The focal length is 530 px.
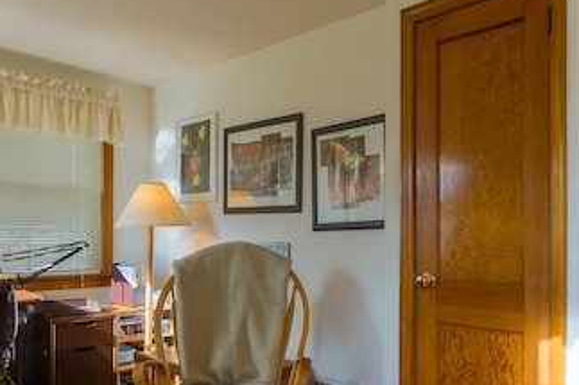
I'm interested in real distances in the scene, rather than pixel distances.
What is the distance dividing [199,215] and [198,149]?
1.55 feet

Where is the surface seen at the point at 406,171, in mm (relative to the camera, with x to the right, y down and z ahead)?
(515, -93, 2289)

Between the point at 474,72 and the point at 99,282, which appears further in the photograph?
the point at 99,282

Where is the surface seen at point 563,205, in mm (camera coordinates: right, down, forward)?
(962, 39, 1723)

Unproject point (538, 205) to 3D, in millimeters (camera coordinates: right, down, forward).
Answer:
(906, 42, 1803)

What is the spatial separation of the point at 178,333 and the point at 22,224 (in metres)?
2.00

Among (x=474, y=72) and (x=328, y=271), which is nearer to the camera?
(x=474, y=72)

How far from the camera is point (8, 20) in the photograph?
342cm

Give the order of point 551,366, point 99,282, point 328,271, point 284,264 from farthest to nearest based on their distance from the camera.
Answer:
point 99,282, point 328,271, point 284,264, point 551,366

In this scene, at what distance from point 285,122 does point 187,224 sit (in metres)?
1.01

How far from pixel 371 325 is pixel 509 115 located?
1.31 meters

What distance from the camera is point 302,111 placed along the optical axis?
10.6 ft

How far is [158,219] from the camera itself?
11.8 ft

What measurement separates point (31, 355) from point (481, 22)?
10.7 ft

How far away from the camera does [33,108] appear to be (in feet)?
13.0

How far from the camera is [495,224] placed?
1953 millimetres

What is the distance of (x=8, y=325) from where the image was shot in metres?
2.88

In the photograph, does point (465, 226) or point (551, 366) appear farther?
point (465, 226)

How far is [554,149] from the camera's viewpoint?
1.76 meters

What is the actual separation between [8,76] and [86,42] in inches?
23.6

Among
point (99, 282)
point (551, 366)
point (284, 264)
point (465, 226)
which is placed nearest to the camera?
point (551, 366)

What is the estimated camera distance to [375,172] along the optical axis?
8.96ft

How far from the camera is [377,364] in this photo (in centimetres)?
263
